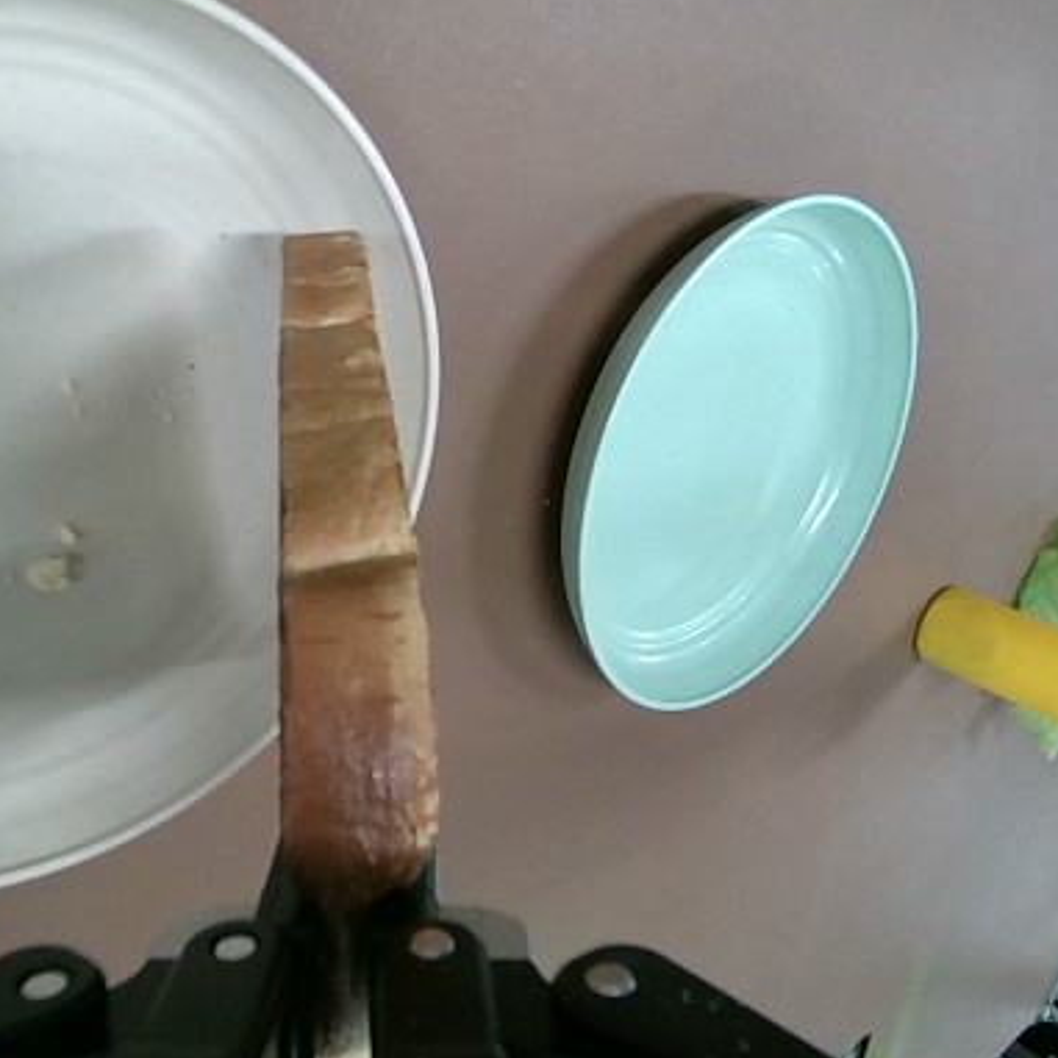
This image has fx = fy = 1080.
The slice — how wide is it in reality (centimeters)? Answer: 1.6 cm
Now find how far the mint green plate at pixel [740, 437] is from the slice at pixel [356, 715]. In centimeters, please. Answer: 33.0 cm
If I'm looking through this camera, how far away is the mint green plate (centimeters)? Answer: 42.0 cm
